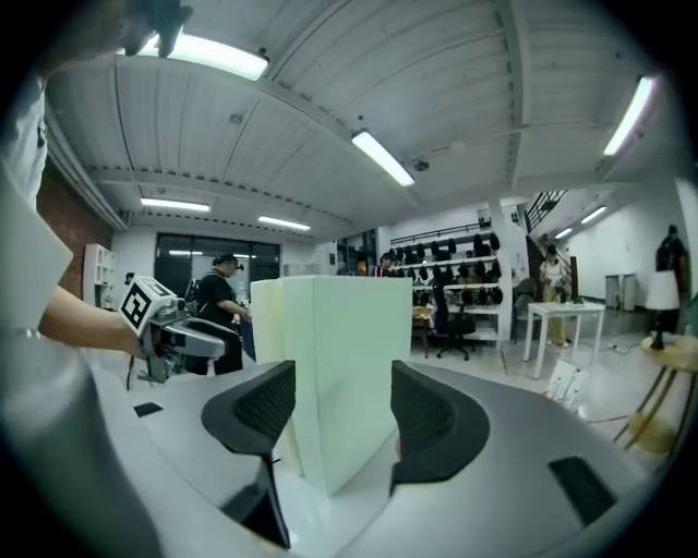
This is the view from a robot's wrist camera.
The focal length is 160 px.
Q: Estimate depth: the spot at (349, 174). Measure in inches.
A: 95.0 inches
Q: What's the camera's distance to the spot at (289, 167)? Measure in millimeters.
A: 2115 millimeters
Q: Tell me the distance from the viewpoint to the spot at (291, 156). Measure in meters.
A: 1.898 meters
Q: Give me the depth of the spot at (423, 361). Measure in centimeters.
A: 203.3 centimeters
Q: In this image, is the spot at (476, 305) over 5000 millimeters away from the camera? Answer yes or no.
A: no
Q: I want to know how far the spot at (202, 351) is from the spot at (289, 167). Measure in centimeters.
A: 270.6 centimeters
